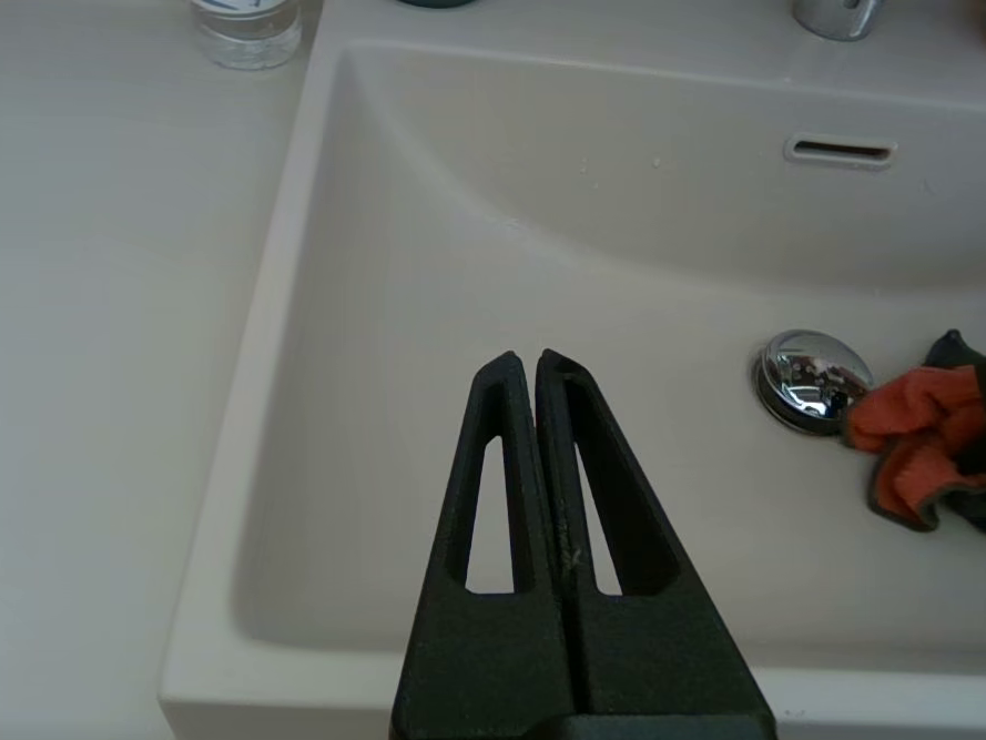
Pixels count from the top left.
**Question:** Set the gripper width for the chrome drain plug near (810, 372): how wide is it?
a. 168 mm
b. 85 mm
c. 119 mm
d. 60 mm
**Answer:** d.

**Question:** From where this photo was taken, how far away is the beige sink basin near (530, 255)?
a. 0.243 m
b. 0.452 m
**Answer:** b.

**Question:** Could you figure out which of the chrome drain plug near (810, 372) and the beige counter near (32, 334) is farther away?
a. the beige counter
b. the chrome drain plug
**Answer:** b.

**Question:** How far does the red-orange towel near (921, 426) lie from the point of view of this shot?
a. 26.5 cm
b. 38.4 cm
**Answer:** b.

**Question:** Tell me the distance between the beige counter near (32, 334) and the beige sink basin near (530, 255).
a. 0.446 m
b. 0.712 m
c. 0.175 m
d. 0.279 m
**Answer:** d.

